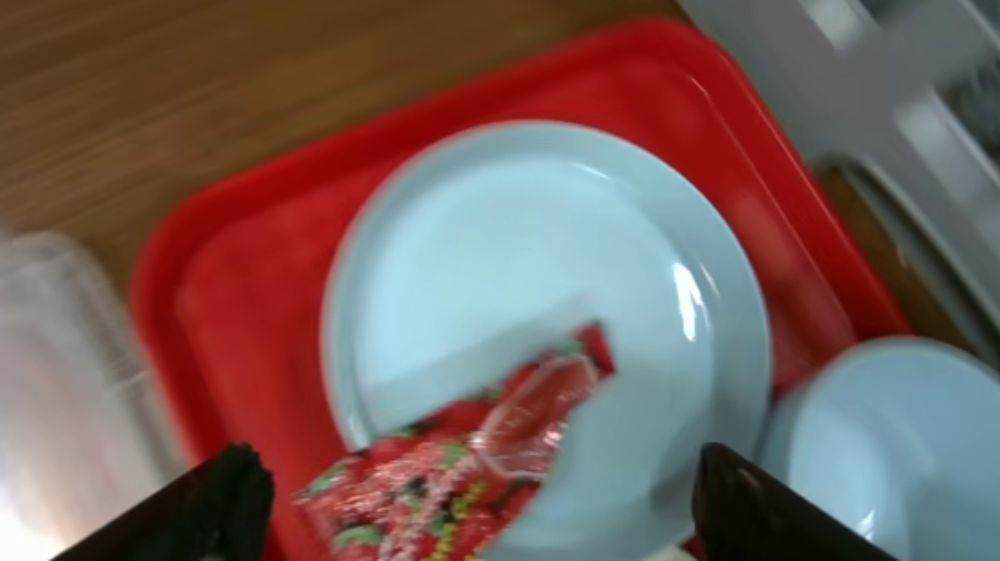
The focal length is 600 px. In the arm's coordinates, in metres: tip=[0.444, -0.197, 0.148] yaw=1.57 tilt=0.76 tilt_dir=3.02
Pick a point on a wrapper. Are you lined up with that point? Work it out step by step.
Wrapper: pixel (465, 454)
Where the gripper would land if lowered vertically: (437, 454)
Gap right in the picture ≈ 0.011 m
Gap up in the picture ≈ 0.001 m
Picture right, in the arm's axes = (cos(yaw), sin(yaw)) = (cos(1.57), sin(1.57)) = (0.001, 1.000)
Picture up, in the arm's axes = (-sin(yaw), cos(yaw)) = (-1.000, 0.001)
Move = gap right · picture right + gap up · picture up = 0.011 · (0.001, 1.000) + 0.001 · (-1.000, 0.001) = (-0.001, 0.011) m
New position = tip + move = (0.444, -0.197) + (-0.001, 0.011) = (0.443, -0.186) m
Length of the move = √((-0.001)² + 0.011²) = 0.011 m
Lined up (within 0.02 m)? 0.011 < 0.02, so yes
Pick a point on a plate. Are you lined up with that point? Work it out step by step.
Plate: pixel (518, 262)
Where the gripper would land if lowered vertically: (437, 454)
Gap right in the picture ≈ 0.035 m
Gap up in the picture ≈ 0.082 m
Picture right, in the arm's axes = (cos(yaw), sin(yaw)) = (cos(1.57), sin(1.57)) = (0.001, 1.000)
Picture up, in the arm's axes = (-sin(yaw), cos(yaw)) = (-1.000, 0.001)
Move = gap right · picture right + gap up · picture up = 0.035 · (0.001, 1.000) + 0.082 · (-1.000, 0.001) = (-0.082, 0.035) m
New position = tip + move = (0.444, -0.197) + (-0.082, 0.035) = (0.362, -0.162) m
Length of the move = √((-0.082)² + 0.035²) = 0.089 m
Lined up (within 0.02 m)? 0.089 ≥ 0.02, so no
